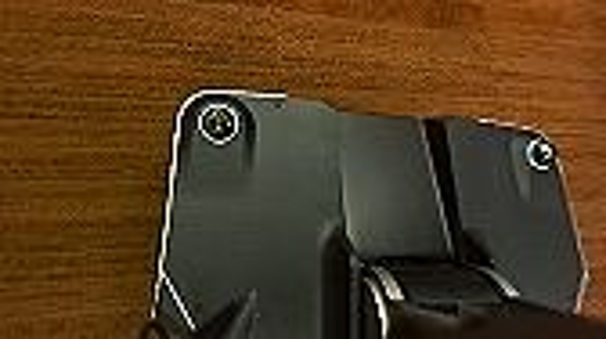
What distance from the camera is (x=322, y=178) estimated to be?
0.45 meters

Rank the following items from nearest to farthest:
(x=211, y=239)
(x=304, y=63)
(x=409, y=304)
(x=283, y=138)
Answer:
(x=409, y=304)
(x=211, y=239)
(x=283, y=138)
(x=304, y=63)

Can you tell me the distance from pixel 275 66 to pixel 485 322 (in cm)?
66.7

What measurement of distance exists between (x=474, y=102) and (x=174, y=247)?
2.806 feet

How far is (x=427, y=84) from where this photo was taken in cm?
86.8

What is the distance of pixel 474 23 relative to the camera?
3.106 ft

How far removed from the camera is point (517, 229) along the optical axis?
0.52 metres

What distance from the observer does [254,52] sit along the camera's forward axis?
75.2 centimetres

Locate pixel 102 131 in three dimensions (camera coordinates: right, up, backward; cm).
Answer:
(-39.5, 7.5, -64.8)

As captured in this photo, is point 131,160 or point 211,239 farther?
point 131,160

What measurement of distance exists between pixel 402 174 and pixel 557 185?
27.9 centimetres

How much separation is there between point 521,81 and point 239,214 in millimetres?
961

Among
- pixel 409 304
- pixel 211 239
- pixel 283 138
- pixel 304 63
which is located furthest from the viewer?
pixel 304 63

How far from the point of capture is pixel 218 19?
0.74m

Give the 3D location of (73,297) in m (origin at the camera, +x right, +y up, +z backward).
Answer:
(-0.419, -0.235, -0.600)

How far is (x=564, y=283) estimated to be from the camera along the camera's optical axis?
0.51m

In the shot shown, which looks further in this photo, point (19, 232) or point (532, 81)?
point (532, 81)

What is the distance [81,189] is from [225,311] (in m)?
0.65

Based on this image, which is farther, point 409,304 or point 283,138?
point 283,138

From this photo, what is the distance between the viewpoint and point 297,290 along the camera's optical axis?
0.40 metres

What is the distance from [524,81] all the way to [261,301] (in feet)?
3.29

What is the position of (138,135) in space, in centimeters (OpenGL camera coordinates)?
(-33.2, 7.0, -66.3)

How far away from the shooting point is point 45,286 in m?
0.59
